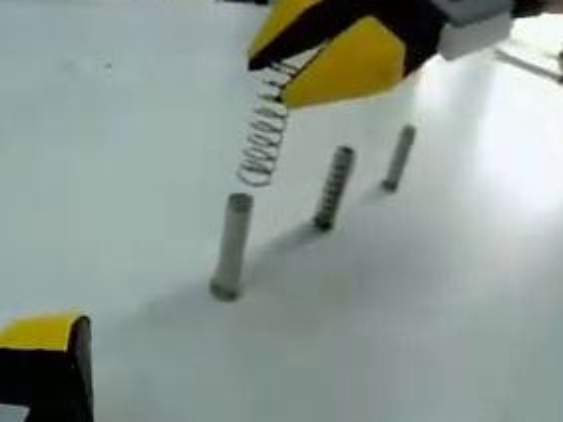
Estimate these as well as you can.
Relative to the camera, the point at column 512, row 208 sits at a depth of three hundred seventy-one millimetres.
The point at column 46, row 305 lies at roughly one hundred eighty millimetres from the camera.
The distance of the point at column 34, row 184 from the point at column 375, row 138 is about three hundred forty-six millimetres.
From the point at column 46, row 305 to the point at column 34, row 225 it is sixty-three millimetres.
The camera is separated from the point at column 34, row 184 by two hundred fifty-three millimetres.
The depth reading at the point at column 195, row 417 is one hundred fifty-seven millimetres.
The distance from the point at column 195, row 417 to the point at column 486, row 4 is two hundred millimetres.
